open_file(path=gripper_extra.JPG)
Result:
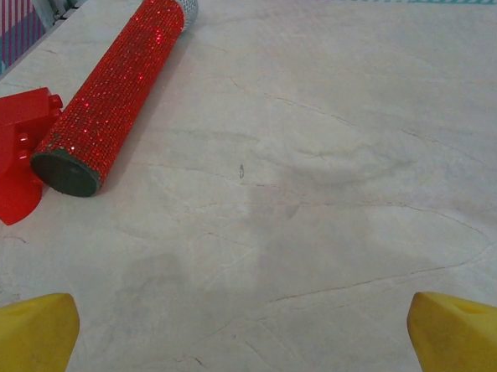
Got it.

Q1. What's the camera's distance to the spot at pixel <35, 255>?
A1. 16.8 cm

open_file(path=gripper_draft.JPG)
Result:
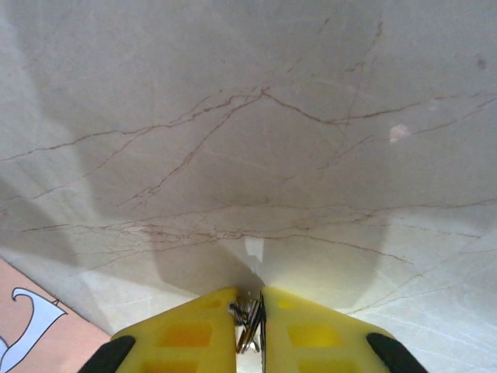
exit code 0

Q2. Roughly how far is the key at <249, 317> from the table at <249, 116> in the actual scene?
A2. 5.9 cm

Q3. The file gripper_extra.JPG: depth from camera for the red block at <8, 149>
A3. 17.2 cm

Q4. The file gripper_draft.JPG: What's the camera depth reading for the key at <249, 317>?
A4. 9.0 cm

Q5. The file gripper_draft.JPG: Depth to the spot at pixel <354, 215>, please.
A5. 7.4 cm

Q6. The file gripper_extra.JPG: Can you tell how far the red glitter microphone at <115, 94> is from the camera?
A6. 19.9 cm

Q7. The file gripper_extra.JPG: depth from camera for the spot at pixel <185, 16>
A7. 28.7 cm

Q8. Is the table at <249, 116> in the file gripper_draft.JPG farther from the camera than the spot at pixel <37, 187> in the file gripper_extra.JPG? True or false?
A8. False

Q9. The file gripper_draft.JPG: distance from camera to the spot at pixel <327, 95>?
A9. 6.1 cm

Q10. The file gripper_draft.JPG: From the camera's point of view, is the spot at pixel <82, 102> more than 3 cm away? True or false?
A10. True

